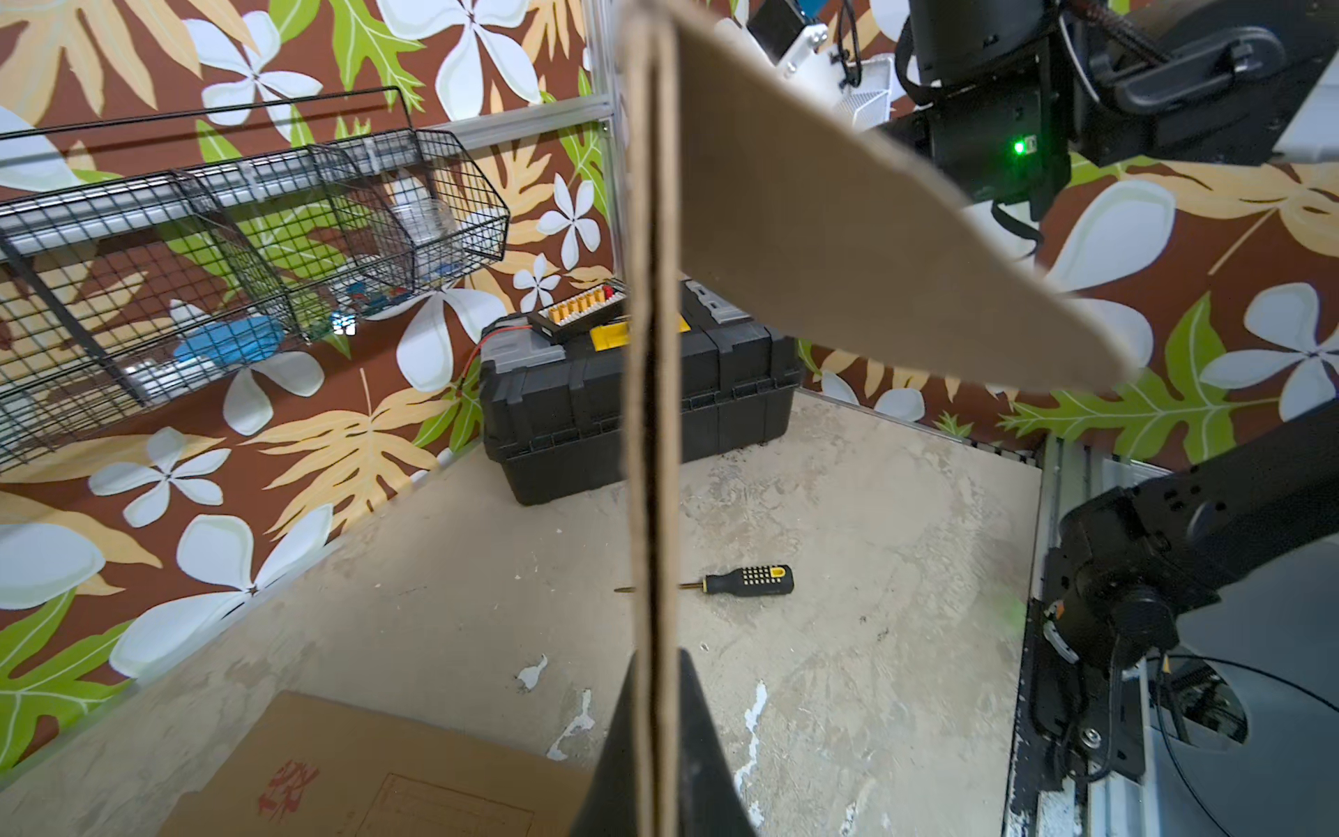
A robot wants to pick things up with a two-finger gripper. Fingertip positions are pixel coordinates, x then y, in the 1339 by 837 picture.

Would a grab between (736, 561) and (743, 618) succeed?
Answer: Yes

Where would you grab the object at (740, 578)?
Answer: [[752, 562], [764, 615]]

